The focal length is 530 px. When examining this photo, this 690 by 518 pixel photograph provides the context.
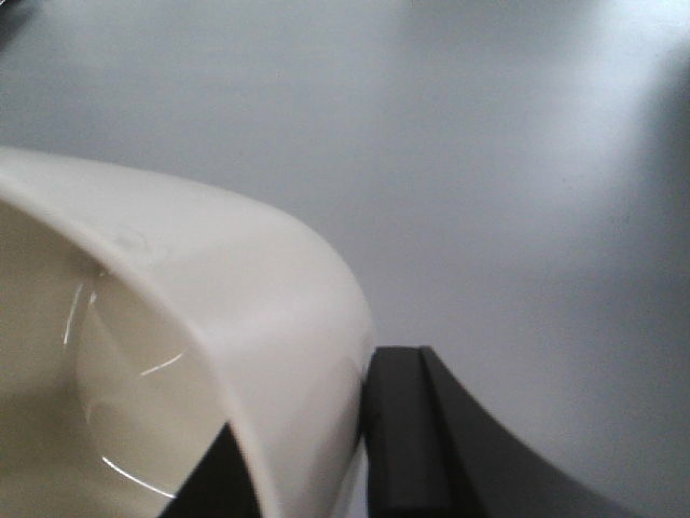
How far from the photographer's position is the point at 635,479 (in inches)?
38.63

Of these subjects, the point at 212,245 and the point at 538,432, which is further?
the point at 538,432

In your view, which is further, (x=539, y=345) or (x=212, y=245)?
(x=539, y=345)

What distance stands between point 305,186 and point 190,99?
561 mm

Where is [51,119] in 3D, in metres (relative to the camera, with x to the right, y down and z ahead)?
(-0.938, -0.388, 1.723)

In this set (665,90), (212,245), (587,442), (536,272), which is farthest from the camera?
(665,90)

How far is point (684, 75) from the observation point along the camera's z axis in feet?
5.337

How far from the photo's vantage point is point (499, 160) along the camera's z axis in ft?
4.840

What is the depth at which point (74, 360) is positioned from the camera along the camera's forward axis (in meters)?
0.160

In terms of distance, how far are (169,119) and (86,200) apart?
170.0 cm

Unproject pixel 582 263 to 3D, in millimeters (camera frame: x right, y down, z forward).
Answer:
(559, 55, 1259)

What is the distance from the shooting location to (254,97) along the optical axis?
5.632ft

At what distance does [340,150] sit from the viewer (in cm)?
154.4

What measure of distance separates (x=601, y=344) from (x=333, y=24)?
1.402 meters

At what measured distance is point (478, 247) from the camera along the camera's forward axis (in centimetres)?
130.6

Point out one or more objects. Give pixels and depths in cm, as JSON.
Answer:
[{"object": "white bin", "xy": [195, 324], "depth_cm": 7.8}]

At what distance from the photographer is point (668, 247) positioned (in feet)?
4.158

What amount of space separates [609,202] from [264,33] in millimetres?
1285
